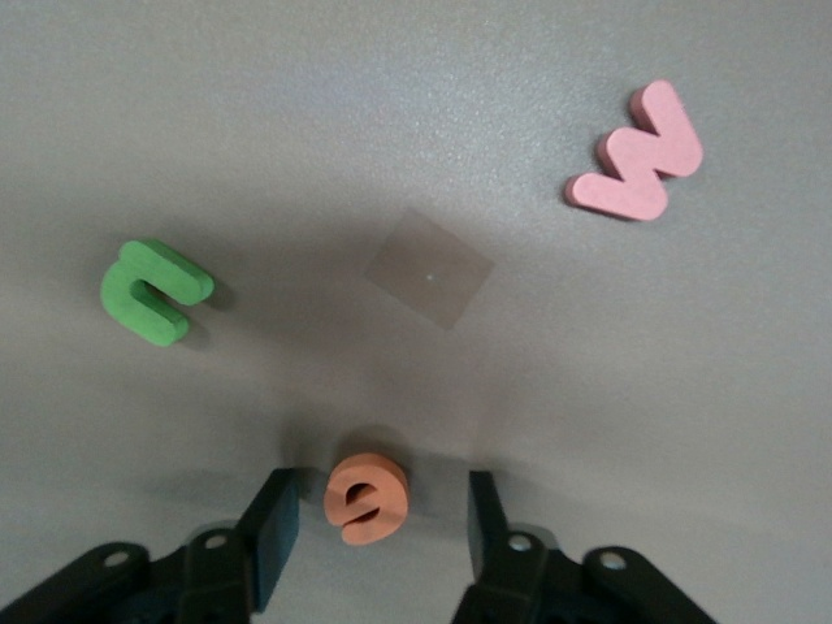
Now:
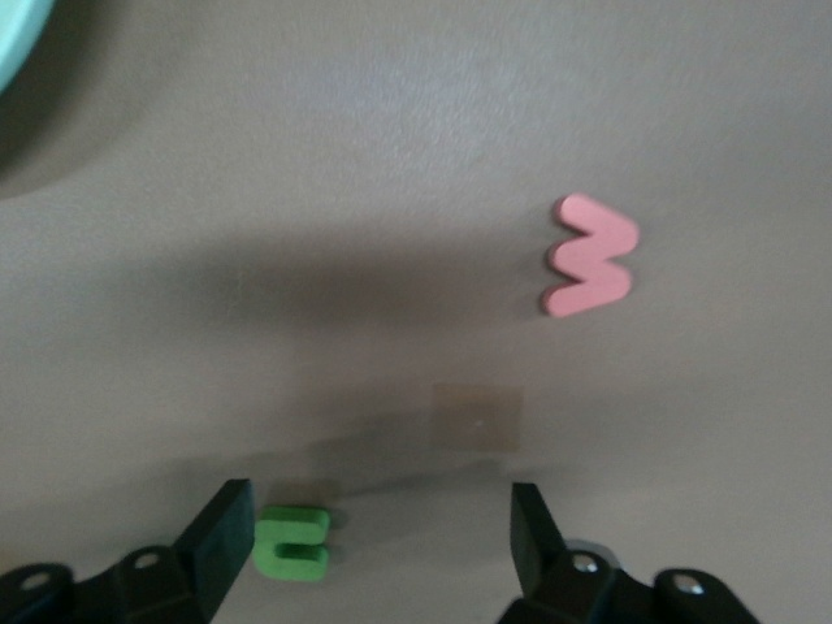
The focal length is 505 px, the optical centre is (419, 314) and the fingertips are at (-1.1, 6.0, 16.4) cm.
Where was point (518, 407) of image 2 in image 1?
[478, 283]
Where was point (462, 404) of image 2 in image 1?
[424, 246]
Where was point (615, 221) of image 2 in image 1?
[688, 133]
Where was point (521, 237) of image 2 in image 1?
[584, 105]
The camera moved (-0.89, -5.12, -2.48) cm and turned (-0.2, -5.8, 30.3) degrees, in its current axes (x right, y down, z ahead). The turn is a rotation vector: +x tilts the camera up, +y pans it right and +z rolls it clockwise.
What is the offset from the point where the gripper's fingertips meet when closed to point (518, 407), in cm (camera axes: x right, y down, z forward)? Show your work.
Same point in image 1: (478, 283)
Lens distortion: small
With the camera's turn undone = (478, 283) rotated by (0.2, 5.8, -30.3) degrees = (504, 242)
Shift in y = 242 - 407 = -165 px
Pixels from centre = 242 - 314 = -72 px
Depth = (focal length · move down - pixels from centre · move ahead) / shift = (505 · (-5.12) - (-72) · (-2.48)) / (-165) = (-2585.6 - 178.56) / (-165) = -2764.16 / (-165) = 16.8 cm
Right of the camera = (x - centre x) · depth / focal length = (518 - 419) · 16.8 / 505 = 3.3 cm
Down from the camera = (y - centre y) · depth / focal length = (407 - 314) · 16.8 / 505 = 3.1 cm
From the fingertips = (right, down, depth) - fingertips = (3.3, 3.1, 16.8) - (-1.1, 6.0, 16.4) = (4.4, -2.9, 0.4) cm
Between the fingers? no
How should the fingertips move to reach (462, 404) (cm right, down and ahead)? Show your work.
Same point in image 1: (424, 246)
Lens distortion: small
With the camera's turn undone = (424, 246) rotated by (0.2, 5.8, -30.3) degrees = (437, 238)
Shift in y = 238 - 404 = -166 px
Pixels from centre = 238 - 314 = -76 px
Depth = (focal length · move down - pixels from centre · move ahead) / shift = (505 · (-5.12) - (-76) · (-2.48)) / (-166) = (-2585.6 - 188.48) / (-166) = -2774.08 / (-166) = 16.7 cm
Right of the camera = (x - centre x) · depth / focal length = (462 - 419) · 16.7 / 505 = 1.4 cm
Down from the camera = (y - centre y) · depth / focal length = (404 - 314) · 16.7 / 505 = 3.0 cm
From the fingertips = (right, down, depth) - fingertips = (1.4, 3.0, 16.7) - (-1.1, 6.0, 16.4) = (2.5, -3.0, 0.3) cm
Between the fingers? no
